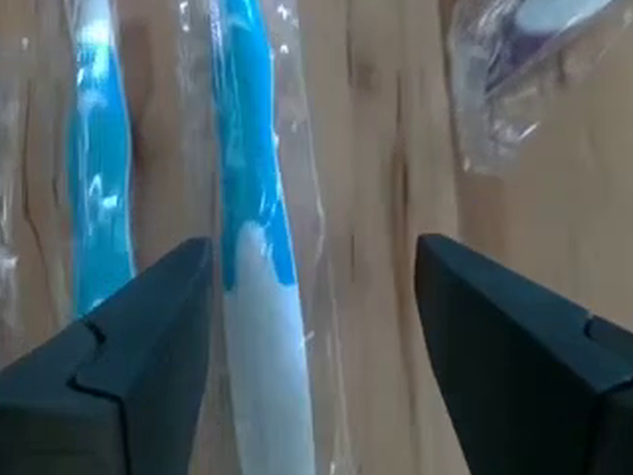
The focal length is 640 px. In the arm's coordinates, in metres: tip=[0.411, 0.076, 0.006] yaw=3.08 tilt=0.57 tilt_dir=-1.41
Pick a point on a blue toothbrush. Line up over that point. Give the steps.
Blue toothbrush: at (99, 258)
Where the gripper would land: (328, 258)
Gap right in the picture ≈ -0.040 m
Gap up in the picture ≈ 0.001 m
Picture right, in the arm's axes = (cos(yaw), sin(yaw)) = (cos(3.08), sin(3.08)) = (-0.998, 0.062)
Picture up, in the arm's axes = (-sin(yaw), cos(yaw)) = (-0.062, -0.998)
Move = gap right × picture right + gap up × picture up = -0.040 × (-0.998, 0.062) + 0.001 × (-0.062, -0.998) = (0.040, -0.003) m
New position = tip + move = (0.411, 0.076) + (0.040, -0.003) = (0.451, 0.073) m
Length of the move = √(0.040² + (-0.003)²) = 0.040 m
Lined up before the move (within 0.02 m)? 0.040 ≥ 0.02, so no
